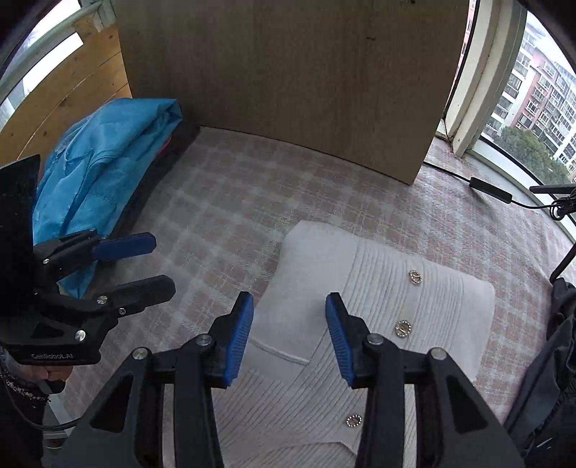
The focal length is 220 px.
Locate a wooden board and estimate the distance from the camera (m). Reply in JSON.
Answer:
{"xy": [288, 72], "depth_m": 0.175}

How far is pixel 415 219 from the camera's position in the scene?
208 mm

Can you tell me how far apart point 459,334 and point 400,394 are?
0.447 ft

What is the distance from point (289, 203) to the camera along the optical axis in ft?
0.745

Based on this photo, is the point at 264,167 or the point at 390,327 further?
the point at 264,167

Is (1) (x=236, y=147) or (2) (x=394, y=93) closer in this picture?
(2) (x=394, y=93)

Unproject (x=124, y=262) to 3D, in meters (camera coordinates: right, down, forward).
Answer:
(-0.203, 0.030, 0.220)

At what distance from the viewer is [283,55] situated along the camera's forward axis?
159 mm

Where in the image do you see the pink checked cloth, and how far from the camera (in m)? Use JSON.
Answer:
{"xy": [230, 216], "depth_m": 0.230}

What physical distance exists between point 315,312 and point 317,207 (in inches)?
4.28

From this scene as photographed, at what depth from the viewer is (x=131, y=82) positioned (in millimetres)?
253

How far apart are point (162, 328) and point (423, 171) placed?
1.176ft

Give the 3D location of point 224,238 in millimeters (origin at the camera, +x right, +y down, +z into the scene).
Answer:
(-64, 0, 220)

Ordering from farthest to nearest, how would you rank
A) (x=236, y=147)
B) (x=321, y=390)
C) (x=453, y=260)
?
(x=236, y=147), (x=453, y=260), (x=321, y=390)

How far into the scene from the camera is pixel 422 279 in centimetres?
15.5

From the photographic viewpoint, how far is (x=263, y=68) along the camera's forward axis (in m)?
0.180

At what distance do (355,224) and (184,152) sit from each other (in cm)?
25.6

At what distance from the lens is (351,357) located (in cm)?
7.6

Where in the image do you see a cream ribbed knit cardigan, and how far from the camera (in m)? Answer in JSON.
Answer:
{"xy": [382, 299], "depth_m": 0.151}

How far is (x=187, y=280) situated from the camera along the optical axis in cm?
20.6
